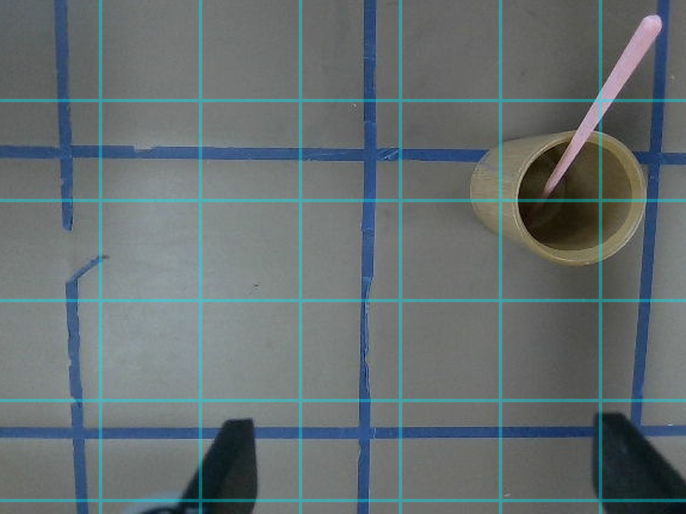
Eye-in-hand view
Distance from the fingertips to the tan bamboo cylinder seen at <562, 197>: 0.33 metres.
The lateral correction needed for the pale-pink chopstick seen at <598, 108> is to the right.
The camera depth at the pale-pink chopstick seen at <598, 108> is 0.30 metres.
